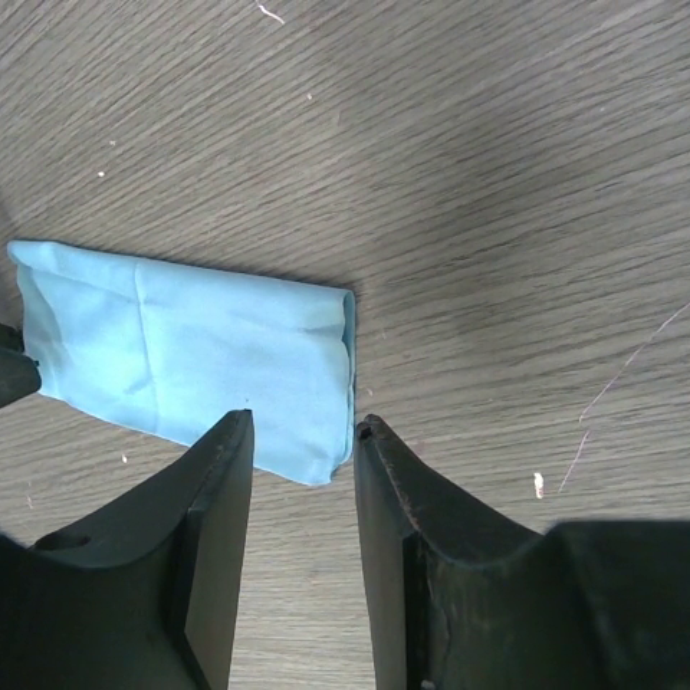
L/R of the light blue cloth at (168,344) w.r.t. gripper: left
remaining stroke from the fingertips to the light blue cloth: 5.6cm
